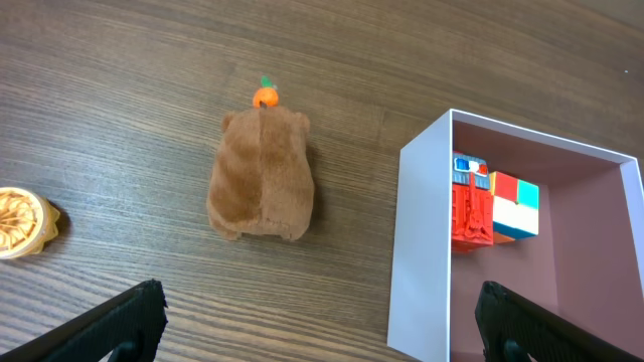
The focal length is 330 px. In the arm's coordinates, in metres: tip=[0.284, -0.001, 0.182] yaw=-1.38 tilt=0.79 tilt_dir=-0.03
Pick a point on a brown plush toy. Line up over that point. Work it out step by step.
Brown plush toy: pixel (260, 175)
Going straight down, the gripper lands at: (271, 289)
Error right in the image ≈ -0.018 m
Error up in the image ≈ 0.073 m
Image right, in the arm's axes = (cos(yaw), sin(yaw)) = (cos(-1.38), sin(-1.38)) = (0.190, -0.982)
Image up, in the arm's axes = (-sin(yaw), cos(yaw)) = (0.982, 0.190)
Move = error right × image right + error up × image up = -0.018 × (0.190, -0.982) + 0.073 × (0.982, 0.190) = (0.068, 0.032) m
Goal = tip + move = (0.284, -0.001) + (0.068, 0.032) = (0.352, 0.031) m
Distance to move = √(0.068² + 0.032²) = 0.075 m
Lined up before moving (within 0.02 m)? 0.075 ≥ 0.02, so no
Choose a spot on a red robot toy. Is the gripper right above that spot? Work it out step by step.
Red robot toy: pixel (468, 213)
Going straight down, the gripper lands at: (271, 289)
Error right in the image ≈ 0.149 m
Error up in the image ≈ 0.060 m
Image right, in the arm's axes = (cos(yaw), sin(yaw)) = (cos(-1.38), sin(-1.38)) = (0.190, -0.982)
Image up, in the arm's axes = (-sin(yaw), cos(yaw)) = (0.982, 0.190)
Move = error right × image right + error up × image up = 0.149 × (0.190, -0.982) + 0.060 × (0.982, 0.190) = (0.087, -0.135) m
Goal = tip + move = (0.284, -0.001) + (0.087, -0.135) = (0.371, -0.136) m
Distance to move = √(0.087² + (-0.135)²) = 0.161 m
Lined up (within 0.02 m)? 0.161 ≥ 0.02, so no
